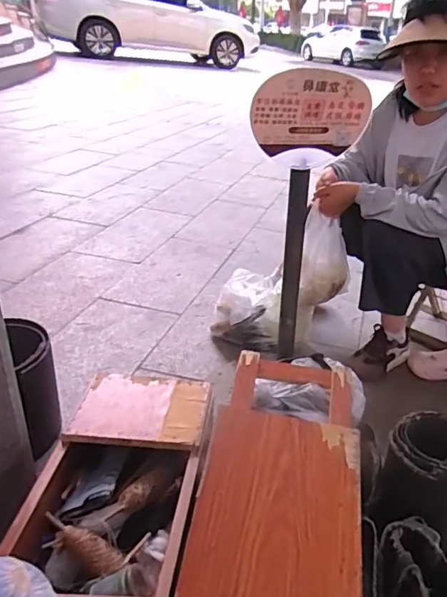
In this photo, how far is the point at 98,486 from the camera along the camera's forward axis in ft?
2.778

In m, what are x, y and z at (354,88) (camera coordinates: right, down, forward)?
(0.220, -0.352, 0.780)

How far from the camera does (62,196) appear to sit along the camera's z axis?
7.733 ft

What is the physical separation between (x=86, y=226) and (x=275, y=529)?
1.645 m

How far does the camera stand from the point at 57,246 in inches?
75.10

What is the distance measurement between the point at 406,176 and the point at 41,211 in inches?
64.16

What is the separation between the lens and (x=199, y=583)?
59.3 cm

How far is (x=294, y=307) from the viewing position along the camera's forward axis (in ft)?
3.361

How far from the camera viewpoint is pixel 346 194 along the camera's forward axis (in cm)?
114.5

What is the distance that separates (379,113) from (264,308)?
57.5 centimetres

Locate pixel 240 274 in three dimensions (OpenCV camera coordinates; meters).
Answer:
(0.052, -0.064, 1.268)

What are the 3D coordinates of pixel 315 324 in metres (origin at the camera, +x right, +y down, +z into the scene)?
(0.280, 0.077, 1.426)

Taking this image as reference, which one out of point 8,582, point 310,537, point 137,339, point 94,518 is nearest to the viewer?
point 8,582

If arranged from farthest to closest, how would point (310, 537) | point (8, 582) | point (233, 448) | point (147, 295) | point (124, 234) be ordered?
point (124, 234)
point (147, 295)
point (233, 448)
point (310, 537)
point (8, 582)

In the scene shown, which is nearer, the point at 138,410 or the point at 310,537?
the point at 310,537

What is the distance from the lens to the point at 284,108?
31.28 inches

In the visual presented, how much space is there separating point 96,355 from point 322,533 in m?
0.839

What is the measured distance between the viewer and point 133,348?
53.19 inches

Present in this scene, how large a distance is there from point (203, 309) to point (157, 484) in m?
0.727

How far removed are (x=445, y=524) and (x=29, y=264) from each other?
151.9 centimetres

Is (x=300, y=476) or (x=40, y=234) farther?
(x=40, y=234)

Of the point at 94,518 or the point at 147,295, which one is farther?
the point at 147,295

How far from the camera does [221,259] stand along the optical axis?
180.1 centimetres
